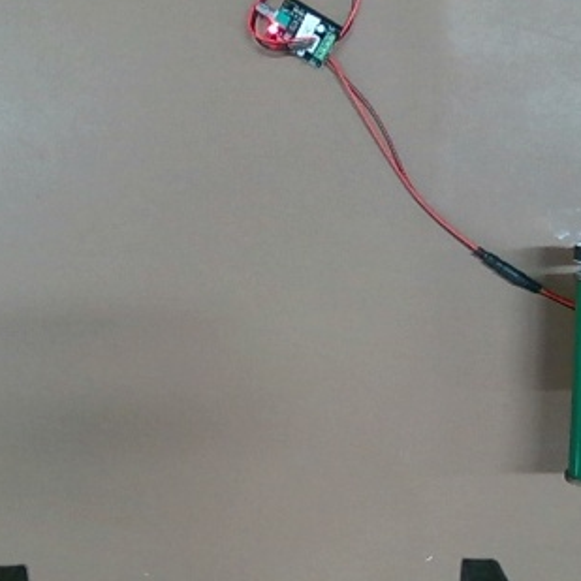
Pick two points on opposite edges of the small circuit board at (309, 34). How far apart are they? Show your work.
Real size ≈ 4.8 cm
Edges: (277, 15), (332, 48)
Size in the image = sqrt((332 - 277)^2 + (48 - 15)^2) = 64 px
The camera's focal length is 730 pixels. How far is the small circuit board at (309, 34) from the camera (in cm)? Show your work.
Distance from the camera = focal length * real size / size in the image = 730 * 4.8 / 64 = 54.8 cm
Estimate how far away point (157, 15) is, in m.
0.565
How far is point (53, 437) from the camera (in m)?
0.629
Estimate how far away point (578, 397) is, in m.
0.531
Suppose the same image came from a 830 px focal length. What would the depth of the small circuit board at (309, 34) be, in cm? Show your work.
Distance from the camera = focal length * real size / size in the image = 830 * 4.8 / 64 = 62.2 cm
